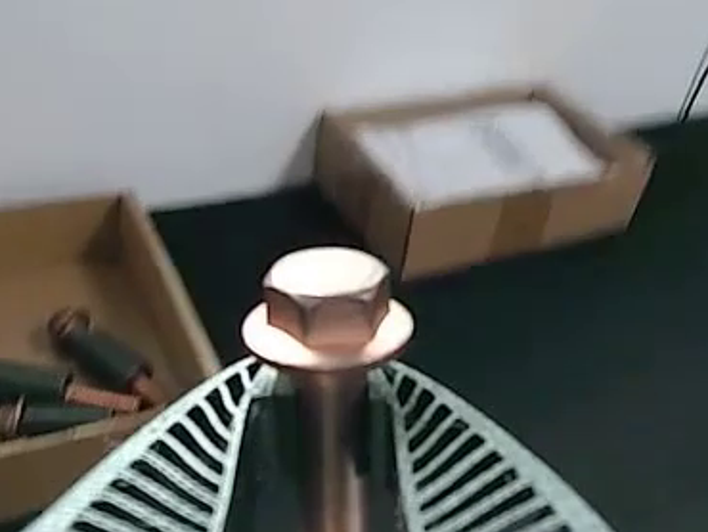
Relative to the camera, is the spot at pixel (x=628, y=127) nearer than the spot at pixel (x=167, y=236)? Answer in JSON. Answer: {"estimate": false}
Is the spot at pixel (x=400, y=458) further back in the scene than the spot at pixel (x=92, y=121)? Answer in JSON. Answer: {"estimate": false}
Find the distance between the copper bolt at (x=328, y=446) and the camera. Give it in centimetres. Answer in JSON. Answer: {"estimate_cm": 12.3}
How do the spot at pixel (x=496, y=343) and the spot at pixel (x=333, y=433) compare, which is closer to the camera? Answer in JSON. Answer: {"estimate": "spot at pixel (x=333, y=433)"}
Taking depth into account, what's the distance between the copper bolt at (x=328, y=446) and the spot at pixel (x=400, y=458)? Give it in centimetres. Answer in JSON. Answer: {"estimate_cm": 2.1}
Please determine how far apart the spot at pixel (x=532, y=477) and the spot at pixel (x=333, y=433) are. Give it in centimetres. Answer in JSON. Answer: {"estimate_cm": 3.4}
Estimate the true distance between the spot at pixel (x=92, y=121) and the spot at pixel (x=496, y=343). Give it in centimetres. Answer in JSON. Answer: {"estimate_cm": 24.6}
